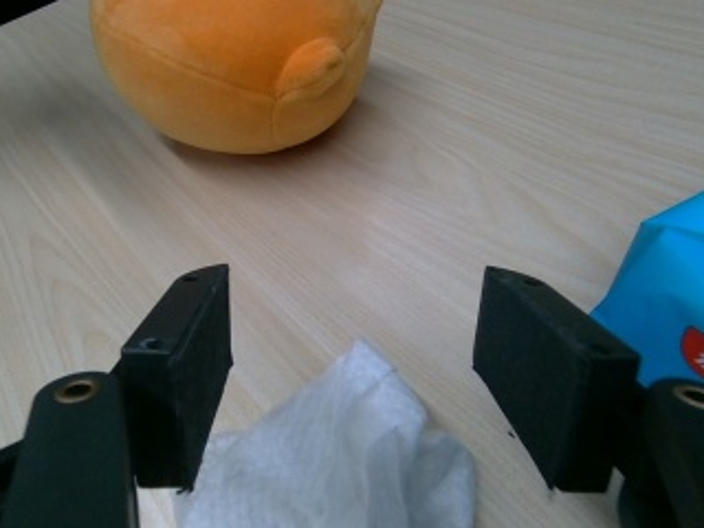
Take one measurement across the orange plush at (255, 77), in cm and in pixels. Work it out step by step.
Physical span ≈ 12.3 cm
Edges: (111, 77), (364, 77)
Span in the image = 364 - 111 = 253 px
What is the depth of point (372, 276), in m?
0.20
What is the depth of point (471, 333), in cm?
17.7
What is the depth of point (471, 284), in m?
0.19
